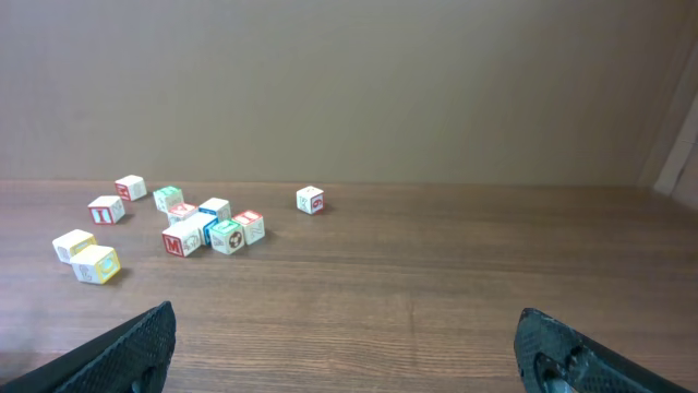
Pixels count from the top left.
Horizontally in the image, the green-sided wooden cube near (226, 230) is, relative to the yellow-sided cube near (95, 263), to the right.
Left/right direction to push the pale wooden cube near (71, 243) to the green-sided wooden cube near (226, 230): right.
